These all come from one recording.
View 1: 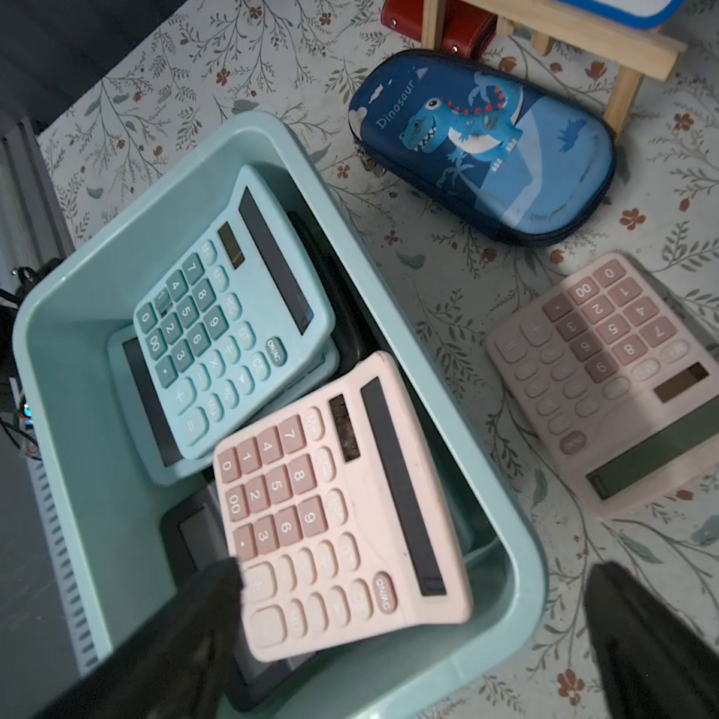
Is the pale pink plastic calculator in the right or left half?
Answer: Right.
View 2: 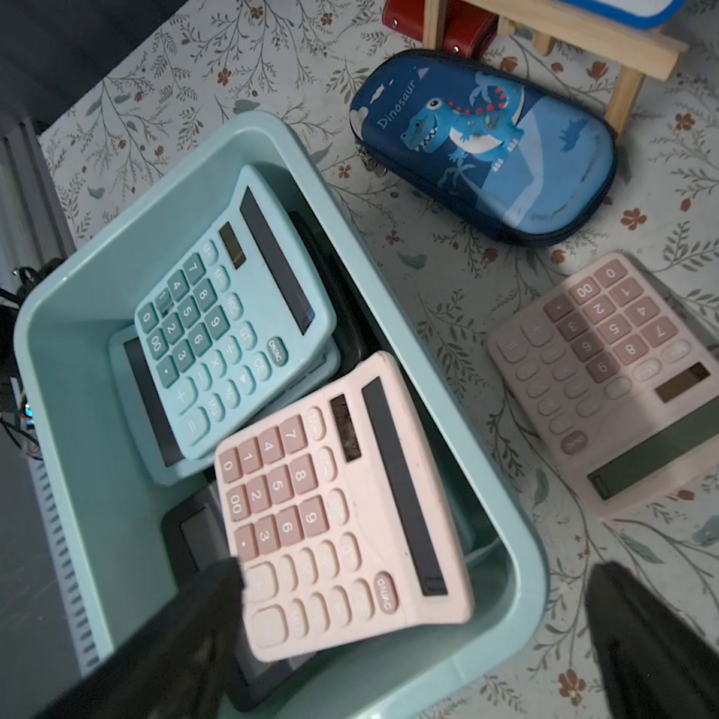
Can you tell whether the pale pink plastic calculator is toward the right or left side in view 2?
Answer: Right.
